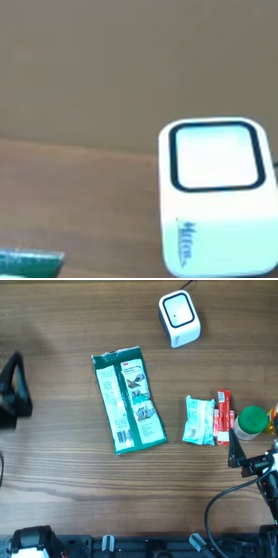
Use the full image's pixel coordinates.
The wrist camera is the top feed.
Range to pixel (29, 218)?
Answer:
Pixel (29, 218) has a depth from the camera of 57.8 centimeters.
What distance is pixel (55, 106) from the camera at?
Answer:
The range from the camera to pixel (55, 106) is 73.4 centimeters.
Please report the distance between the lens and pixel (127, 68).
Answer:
In this image, the depth of pixel (127, 68) is roughly 67.6 centimeters.
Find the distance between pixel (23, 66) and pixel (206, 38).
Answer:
Taking depth into account, pixel (23, 66) and pixel (206, 38) are 22.3 centimeters apart.
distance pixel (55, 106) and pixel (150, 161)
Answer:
The actual distance between pixel (55, 106) and pixel (150, 161) is close to 13.1 centimeters.
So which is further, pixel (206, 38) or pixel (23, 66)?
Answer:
Between pixel (206, 38) and pixel (23, 66), the object deeper in the scene is pixel (23, 66).
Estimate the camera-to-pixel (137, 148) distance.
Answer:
The distance between the lens and pixel (137, 148) is 70.9 centimeters.
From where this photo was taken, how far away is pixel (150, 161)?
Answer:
Pixel (150, 161) is at a depth of 68.3 centimeters.
